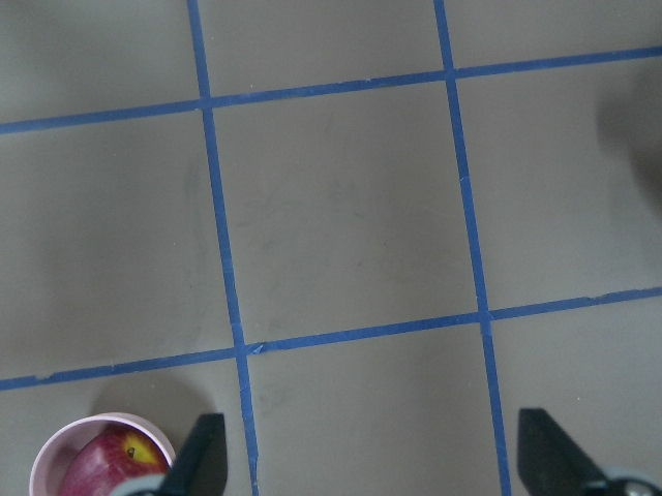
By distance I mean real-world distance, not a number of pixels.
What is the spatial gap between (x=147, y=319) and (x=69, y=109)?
21.0 cm

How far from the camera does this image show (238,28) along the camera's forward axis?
1.486ft

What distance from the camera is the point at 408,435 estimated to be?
45.8cm

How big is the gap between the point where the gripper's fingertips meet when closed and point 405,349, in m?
0.31

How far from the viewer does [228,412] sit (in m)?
0.45

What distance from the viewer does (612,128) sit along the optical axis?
0.47 meters

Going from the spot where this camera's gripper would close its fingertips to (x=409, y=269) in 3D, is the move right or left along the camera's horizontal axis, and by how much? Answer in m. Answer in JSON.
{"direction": "right", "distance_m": 0.058}

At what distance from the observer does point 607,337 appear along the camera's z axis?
0.47 m

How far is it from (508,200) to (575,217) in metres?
0.07

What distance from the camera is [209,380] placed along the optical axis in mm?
451

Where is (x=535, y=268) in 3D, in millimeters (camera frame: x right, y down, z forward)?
(193, 23, 466)

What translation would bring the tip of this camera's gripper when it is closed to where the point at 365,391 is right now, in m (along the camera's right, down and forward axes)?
(0.016, 0.080, 0.297)

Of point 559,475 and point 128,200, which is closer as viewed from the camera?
point 559,475

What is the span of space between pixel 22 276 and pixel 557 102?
1.755 ft

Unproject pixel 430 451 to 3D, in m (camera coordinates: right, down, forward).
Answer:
(0.090, 0.198, 0.459)

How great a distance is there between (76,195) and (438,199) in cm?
34.1

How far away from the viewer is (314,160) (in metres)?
0.46

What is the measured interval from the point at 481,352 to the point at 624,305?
0.15 meters

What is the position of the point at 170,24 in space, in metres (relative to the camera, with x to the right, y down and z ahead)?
(-0.157, -0.208, 0.450)

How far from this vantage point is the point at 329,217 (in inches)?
17.95

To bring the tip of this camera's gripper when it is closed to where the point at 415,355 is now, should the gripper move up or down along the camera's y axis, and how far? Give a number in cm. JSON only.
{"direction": "down", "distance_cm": 4.7}

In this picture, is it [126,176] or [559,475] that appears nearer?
[559,475]

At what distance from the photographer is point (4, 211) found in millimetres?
440

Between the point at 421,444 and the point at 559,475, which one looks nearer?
the point at 559,475

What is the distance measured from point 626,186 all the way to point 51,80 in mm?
561
